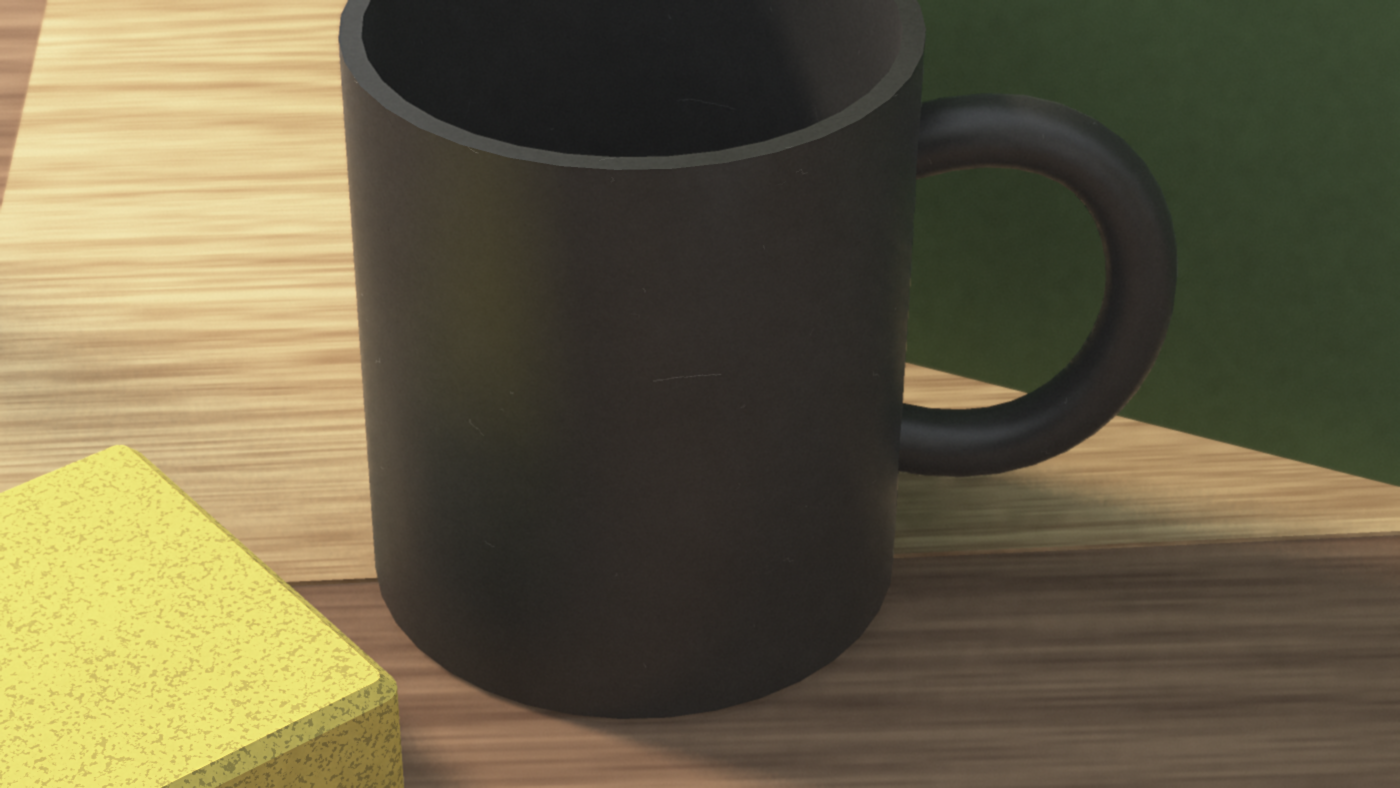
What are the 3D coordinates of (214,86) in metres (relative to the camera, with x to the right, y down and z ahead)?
(-0.091, -0.058, 0.537)

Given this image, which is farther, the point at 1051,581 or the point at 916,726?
the point at 1051,581

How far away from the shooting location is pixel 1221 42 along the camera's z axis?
16.11 inches

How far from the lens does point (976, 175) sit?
438 millimetres

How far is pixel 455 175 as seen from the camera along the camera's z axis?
1.145 feet

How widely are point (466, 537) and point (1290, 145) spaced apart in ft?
0.44

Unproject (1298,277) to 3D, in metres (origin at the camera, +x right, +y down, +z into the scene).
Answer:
(0.089, -0.017, 0.424)

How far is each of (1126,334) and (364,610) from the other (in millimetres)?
116

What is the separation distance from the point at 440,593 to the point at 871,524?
0.06 metres

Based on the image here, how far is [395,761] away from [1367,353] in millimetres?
164

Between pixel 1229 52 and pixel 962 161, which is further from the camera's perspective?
pixel 1229 52

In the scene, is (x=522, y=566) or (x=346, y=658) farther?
(x=522, y=566)

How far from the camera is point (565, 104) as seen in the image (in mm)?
418

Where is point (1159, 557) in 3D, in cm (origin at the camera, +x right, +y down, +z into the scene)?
(6.8, 2.4, 42.3)

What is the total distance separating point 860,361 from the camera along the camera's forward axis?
37.5 cm

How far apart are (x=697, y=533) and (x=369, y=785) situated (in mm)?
55

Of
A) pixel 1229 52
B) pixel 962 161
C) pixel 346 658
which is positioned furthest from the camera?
pixel 1229 52

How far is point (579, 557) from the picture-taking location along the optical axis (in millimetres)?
376

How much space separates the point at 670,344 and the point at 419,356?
0.118ft

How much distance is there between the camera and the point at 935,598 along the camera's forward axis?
41.4cm

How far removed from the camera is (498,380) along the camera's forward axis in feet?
1.19

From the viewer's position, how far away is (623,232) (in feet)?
1.14

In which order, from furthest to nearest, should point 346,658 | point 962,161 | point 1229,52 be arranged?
point 1229,52
point 962,161
point 346,658
